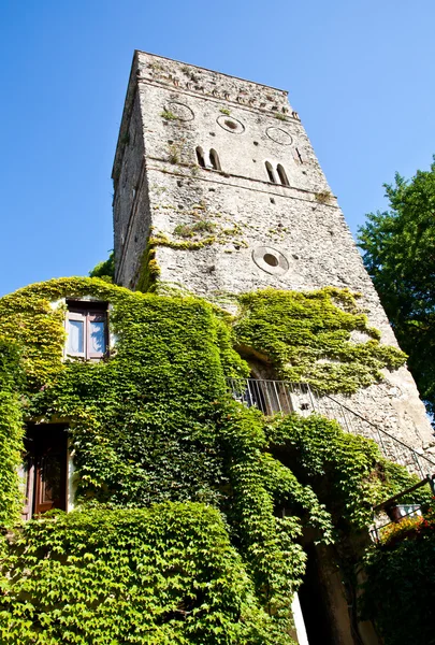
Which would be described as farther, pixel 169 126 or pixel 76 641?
pixel 169 126

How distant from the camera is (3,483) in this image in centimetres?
730

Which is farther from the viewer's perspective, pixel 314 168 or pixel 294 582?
pixel 314 168

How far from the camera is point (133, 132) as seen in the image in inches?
805

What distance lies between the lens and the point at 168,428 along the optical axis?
912 centimetres

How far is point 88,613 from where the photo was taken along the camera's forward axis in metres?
6.53

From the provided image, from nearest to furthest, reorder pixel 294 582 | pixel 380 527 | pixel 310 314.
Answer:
1. pixel 294 582
2. pixel 380 527
3. pixel 310 314

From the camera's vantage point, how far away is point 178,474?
866cm

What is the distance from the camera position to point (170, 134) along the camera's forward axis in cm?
1838

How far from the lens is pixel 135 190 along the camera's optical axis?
18.5 metres

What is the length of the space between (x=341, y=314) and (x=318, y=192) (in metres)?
6.45

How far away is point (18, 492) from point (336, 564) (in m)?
6.16

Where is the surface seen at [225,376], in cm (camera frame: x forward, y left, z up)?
(1093, -16, -116)

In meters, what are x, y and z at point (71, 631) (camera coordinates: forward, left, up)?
(6.37, 1.82, -3.84)

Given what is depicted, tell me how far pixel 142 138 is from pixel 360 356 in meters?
10.8

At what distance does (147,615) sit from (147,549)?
32.6 inches

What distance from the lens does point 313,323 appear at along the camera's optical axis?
13.9 m

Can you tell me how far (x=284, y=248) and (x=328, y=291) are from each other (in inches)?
82.2

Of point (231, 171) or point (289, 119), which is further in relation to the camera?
point (289, 119)

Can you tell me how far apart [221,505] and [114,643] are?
280 centimetres

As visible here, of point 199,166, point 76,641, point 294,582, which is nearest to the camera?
point 76,641

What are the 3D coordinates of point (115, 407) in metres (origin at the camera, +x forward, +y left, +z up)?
(9.06, 1.81, -1.51)

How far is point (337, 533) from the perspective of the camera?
977 cm
